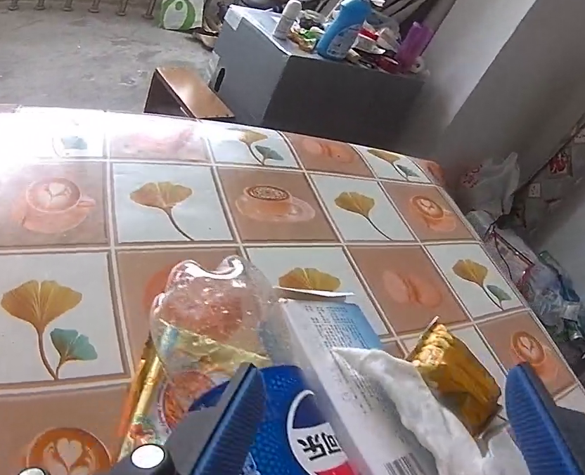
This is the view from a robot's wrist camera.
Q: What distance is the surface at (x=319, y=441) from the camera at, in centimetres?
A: 16.5
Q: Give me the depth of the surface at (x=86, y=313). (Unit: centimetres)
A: 24.1
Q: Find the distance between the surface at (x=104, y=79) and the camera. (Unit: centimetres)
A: 136.5
